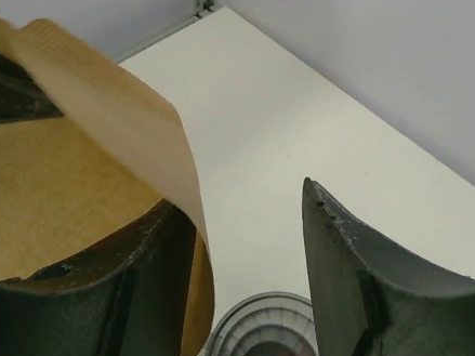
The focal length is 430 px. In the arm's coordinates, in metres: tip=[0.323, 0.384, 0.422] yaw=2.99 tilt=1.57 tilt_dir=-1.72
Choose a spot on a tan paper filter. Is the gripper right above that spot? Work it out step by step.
Tan paper filter: pixel (18, 196)
Spot straight below the gripper: (223, 337)
Gap right in the picture: about -0.078 m
Gap up in the picture: about -0.006 m (as if seen from straight overhead; perspective puts the point's pixel above the landing spot)
Picture right, in the arm's axes = (cos(yaw), sin(yaw)) = (cos(2.99), sin(2.99)) = (-0.989, 0.151)
Picture up, in the arm's axes = (-sin(yaw), cos(yaw)) = (-0.151, -0.989)
Move = gap right * picture right + gap up * picture up = -0.078 * (-0.989, 0.151) + (-0.006) * (-0.151, -0.989) = (0.078, -0.006) m
Target = tip + move = (0.323, 0.384) + (0.078, -0.006) = (0.401, 0.378) m
Length of the move = sqrt(0.078^2 + (-0.006)^2) = 0.078 m
Lined up (within 0.02 m)? 0.078 >= 0.02, so no
